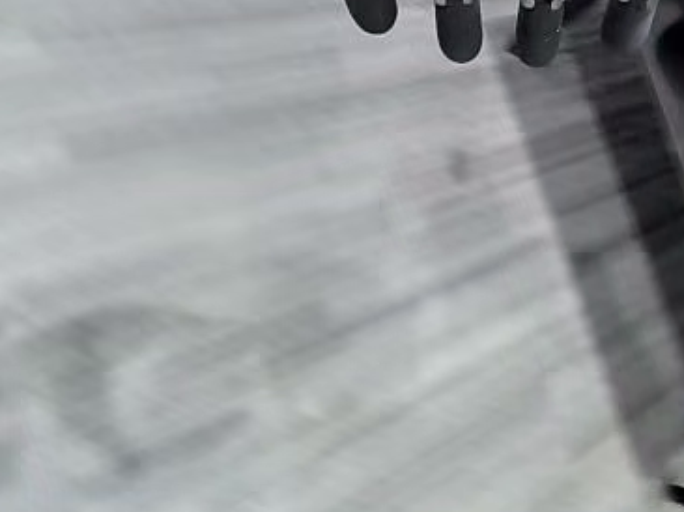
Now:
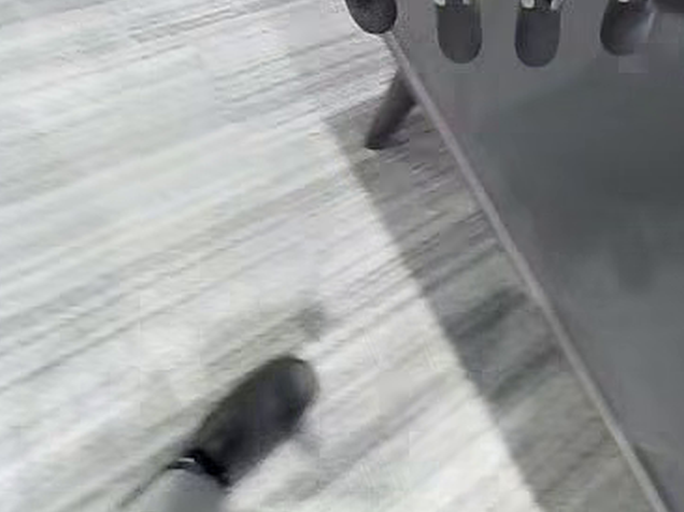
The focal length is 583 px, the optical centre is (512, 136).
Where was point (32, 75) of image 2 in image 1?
out of view
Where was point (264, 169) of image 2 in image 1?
hidden
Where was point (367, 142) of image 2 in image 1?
hidden
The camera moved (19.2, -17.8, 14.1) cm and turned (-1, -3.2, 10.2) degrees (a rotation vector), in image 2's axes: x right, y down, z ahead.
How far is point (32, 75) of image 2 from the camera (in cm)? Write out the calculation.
Match in image 1: out of view, so can't triangulate
Estimated depth ≈ 55.7 cm
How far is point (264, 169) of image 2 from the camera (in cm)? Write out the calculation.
Match in image 1: hidden, so can't triangulate
Estimated depth ≈ 59.7 cm
